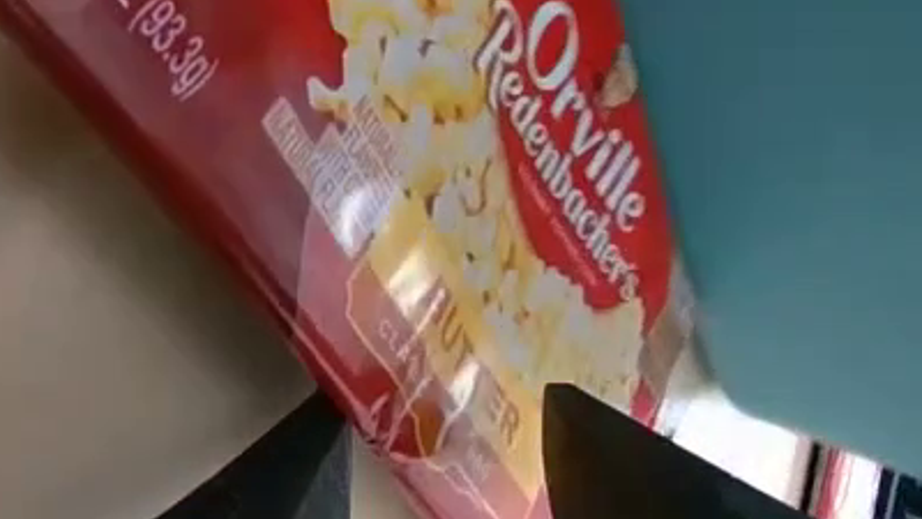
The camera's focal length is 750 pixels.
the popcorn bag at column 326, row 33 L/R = Left.
